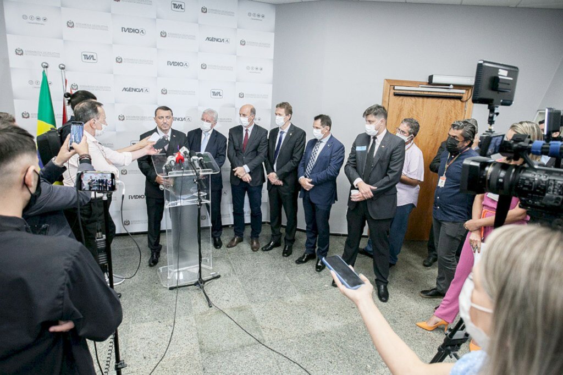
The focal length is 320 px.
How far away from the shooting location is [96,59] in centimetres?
375

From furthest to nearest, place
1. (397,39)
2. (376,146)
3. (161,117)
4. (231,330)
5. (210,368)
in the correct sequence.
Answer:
(397,39) > (161,117) > (376,146) > (231,330) > (210,368)

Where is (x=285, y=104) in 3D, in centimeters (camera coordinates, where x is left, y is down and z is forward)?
(-5, -97, 373)

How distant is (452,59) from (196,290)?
4.14 metres

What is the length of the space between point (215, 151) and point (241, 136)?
1.18 ft

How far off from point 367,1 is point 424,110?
1564 mm

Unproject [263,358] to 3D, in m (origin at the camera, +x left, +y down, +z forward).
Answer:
(0.13, 1.16, 2.16)

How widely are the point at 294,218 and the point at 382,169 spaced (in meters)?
1.33

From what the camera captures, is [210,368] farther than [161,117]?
No

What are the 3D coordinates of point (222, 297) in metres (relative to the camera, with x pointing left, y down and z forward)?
(0.54, 0.99, 2.88)

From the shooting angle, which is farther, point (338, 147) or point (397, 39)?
point (397, 39)

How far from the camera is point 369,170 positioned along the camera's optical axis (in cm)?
293

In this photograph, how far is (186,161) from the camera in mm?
2846

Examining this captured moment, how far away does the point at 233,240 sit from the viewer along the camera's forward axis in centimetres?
402

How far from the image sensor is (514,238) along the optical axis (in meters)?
0.60

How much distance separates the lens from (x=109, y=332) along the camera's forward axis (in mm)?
944

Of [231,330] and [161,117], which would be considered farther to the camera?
[161,117]

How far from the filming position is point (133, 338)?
2322mm

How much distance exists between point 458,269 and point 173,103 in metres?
3.66

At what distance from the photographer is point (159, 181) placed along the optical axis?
3178 mm

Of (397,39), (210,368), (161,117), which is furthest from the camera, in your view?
(397,39)

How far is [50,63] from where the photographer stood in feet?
11.8

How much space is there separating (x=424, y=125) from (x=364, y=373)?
3280mm
